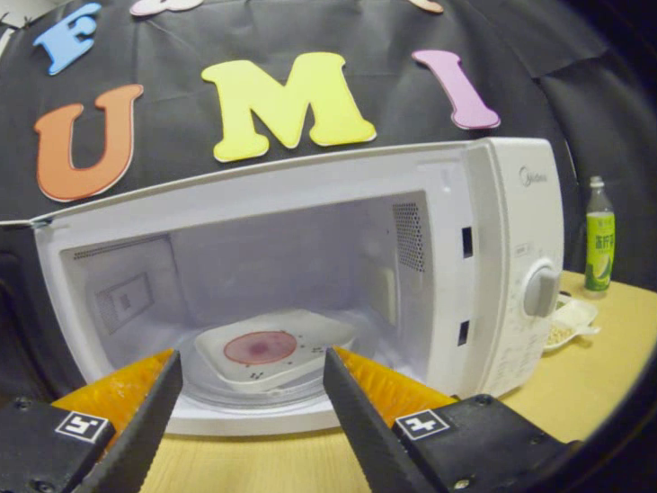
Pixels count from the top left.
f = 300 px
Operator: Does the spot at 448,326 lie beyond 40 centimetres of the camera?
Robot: no
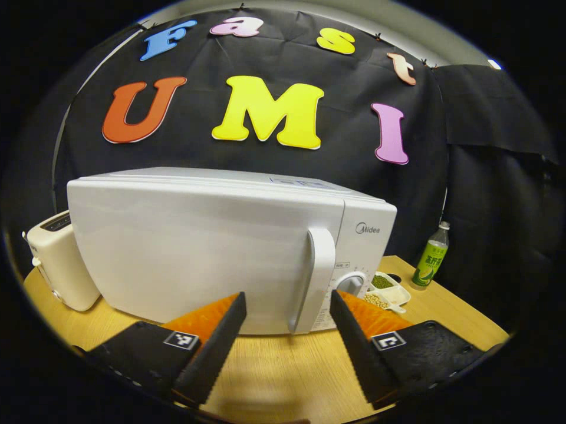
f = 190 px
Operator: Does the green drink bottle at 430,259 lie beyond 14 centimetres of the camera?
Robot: yes
